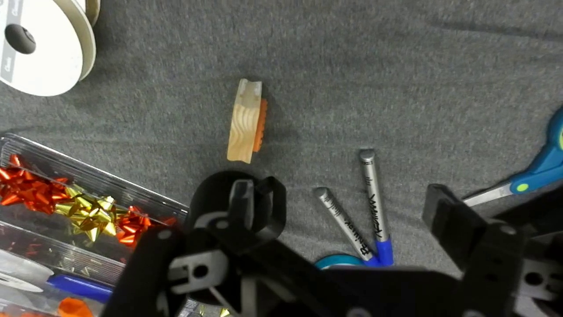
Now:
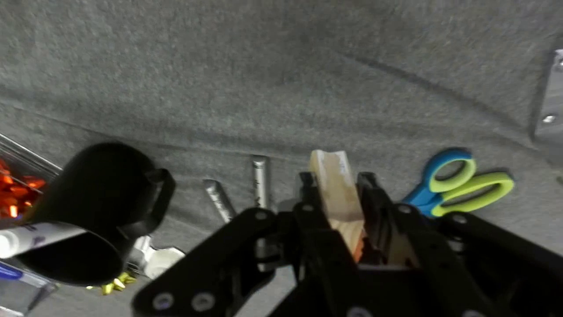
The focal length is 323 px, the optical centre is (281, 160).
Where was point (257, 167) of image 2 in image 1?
[367, 163]
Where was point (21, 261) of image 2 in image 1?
hidden
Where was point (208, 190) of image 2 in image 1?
[321, 197]
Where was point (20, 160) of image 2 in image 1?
[152, 203]
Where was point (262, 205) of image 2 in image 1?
[377, 202]
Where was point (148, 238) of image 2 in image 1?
hidden
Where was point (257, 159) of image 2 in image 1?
[365, 155]
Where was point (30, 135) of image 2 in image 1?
[161, 180]
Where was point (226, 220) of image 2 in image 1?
[342, 225]
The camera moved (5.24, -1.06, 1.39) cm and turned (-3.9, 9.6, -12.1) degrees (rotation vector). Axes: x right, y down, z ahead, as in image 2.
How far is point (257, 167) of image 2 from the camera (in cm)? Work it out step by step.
In image 1: (367, 163)
Lens distortion: small
Without the rotation = (367, 163) rotated by (3.9, -9.6, 12.1) degrees = (311, 153)
Shift in x = 311 − 257 = 54 px
Pixels from centre = 311 − 281 = 30 px
Depth = (focal length × move right − pixels from centre × move ahead) / shift = (323 × 5.24 − 30 × 1.39) / 54 = (1692.52 − 41.7) / 54 = 1650.82 / 54 = 30.6 cm
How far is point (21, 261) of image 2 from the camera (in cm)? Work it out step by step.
In image 1: hidden, so can't triangulate
Estimated depth ≈ 25.5 cm
